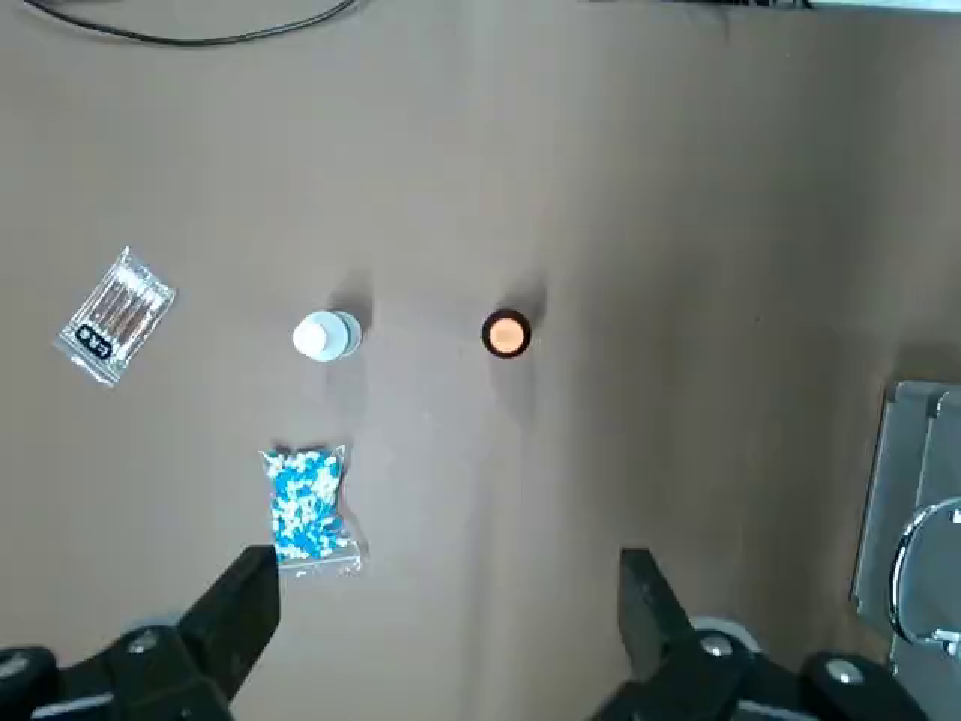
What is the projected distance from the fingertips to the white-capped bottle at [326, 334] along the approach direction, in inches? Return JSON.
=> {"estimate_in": 14}
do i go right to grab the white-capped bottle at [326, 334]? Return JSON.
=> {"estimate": false}
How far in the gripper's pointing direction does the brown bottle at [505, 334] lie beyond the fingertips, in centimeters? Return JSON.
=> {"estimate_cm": 35}
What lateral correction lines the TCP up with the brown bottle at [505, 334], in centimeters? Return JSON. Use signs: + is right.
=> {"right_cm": 2}
